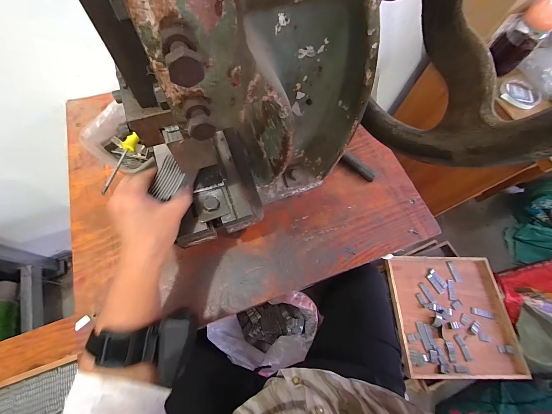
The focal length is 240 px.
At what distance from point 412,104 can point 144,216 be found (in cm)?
91.1

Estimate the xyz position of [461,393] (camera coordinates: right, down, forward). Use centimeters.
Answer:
(72.0, 72.3, 93.9)

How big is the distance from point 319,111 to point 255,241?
22.7 centimetres

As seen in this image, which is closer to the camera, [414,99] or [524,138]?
[524,138]

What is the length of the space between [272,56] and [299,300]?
1.894 feet

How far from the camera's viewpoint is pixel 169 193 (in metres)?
0.289

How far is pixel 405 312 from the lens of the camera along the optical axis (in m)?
0.893

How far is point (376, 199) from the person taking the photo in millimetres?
454

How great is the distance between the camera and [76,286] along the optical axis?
36.0 centimetres

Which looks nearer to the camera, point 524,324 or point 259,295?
point 259,295

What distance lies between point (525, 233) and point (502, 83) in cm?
108.9

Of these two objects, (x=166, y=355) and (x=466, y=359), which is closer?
(x=166, y=355)

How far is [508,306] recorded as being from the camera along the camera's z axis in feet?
3.158

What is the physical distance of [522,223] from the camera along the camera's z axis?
1272 millimetres

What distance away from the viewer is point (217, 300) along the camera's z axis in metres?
0.368

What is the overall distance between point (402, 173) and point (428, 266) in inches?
26.97

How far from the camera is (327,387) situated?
0.305 metres

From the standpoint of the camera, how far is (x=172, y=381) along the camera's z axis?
24.5 centimetres

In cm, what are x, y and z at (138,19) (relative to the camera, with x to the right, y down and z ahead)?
(-6.4, -8.8, 11.3)

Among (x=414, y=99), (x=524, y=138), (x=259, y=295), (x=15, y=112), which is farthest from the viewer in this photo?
(x=414, y=99)

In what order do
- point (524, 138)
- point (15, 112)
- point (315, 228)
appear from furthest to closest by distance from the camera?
point (15, 112) → point (315, 228) → point (524, 138)

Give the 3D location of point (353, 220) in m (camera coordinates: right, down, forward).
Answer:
(0.138, 0.025, 0.434)

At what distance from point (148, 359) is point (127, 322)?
0.044 metres
